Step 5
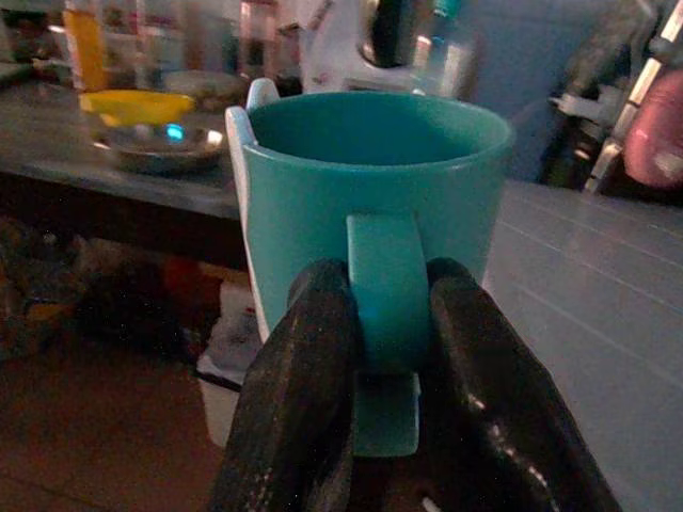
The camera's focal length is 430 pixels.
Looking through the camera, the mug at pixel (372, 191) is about 9 centimeters away.
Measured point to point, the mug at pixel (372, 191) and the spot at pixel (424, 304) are 3 centimeters apart.
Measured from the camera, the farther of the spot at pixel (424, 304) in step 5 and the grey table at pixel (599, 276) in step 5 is the grey table at pixel (599, 276) in step 5.
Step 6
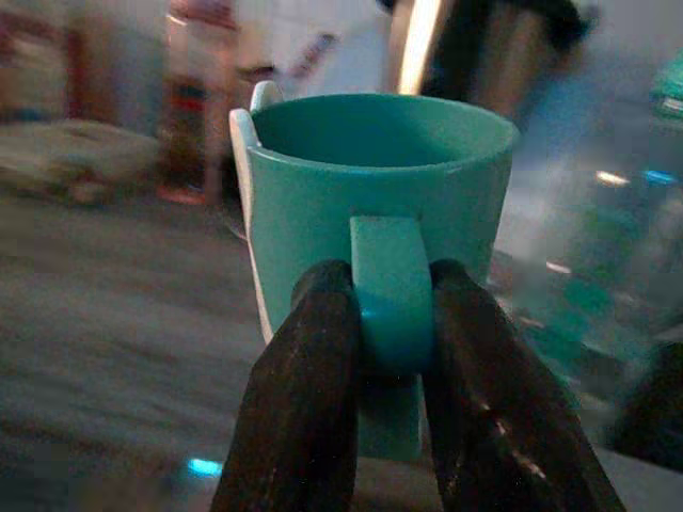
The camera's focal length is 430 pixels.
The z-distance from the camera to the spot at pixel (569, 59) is 40 centimeters.
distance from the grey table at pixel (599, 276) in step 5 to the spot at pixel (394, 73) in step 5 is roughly 52 centimeters
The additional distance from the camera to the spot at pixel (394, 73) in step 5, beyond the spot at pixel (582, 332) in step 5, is 46 centimeters.
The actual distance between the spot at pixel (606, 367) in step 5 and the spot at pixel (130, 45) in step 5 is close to 98 centimeters.
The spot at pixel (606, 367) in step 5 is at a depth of 26 centimeters.
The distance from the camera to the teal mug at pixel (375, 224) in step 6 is 9 centimeters.
